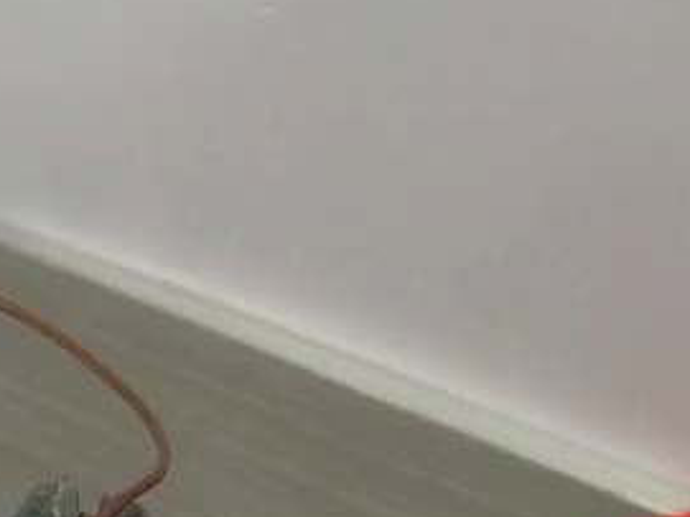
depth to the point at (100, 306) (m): 0.800
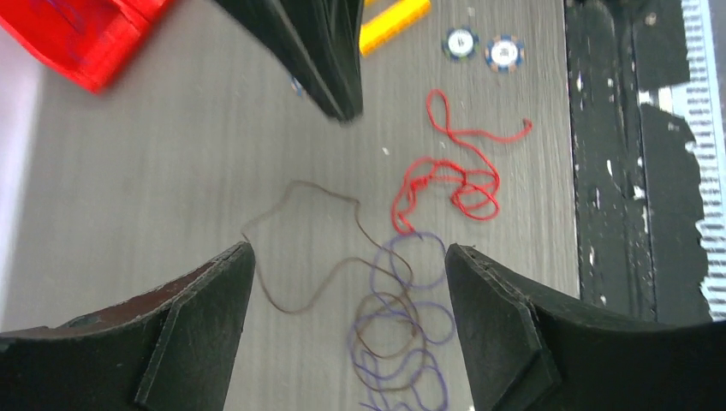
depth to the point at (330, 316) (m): 0.395
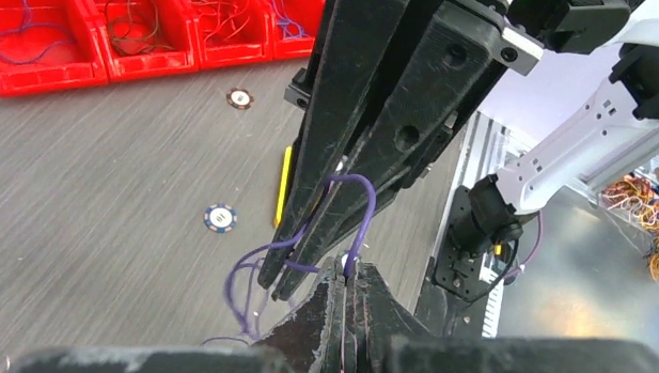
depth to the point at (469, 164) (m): 0.821
